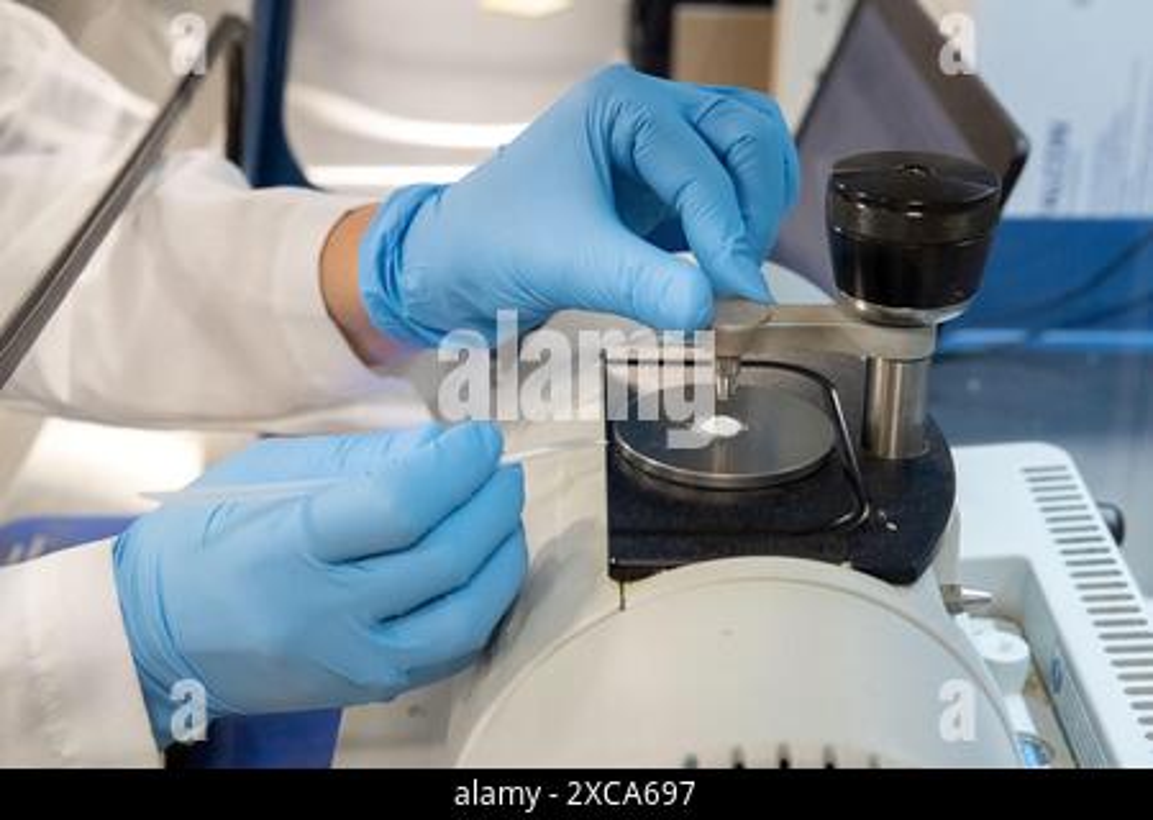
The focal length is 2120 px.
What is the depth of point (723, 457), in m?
0.717
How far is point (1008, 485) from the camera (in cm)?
94.0
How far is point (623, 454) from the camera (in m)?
0.728
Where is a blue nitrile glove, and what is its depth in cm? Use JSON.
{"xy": [593, 216], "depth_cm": 80.1}
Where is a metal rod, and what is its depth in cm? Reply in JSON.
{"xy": [895, 408], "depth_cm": 72.5}
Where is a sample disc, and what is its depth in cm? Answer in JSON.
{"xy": [731, 442], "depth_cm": 72.5}
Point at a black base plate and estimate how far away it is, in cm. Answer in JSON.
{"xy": [790, 506], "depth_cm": 70.3}
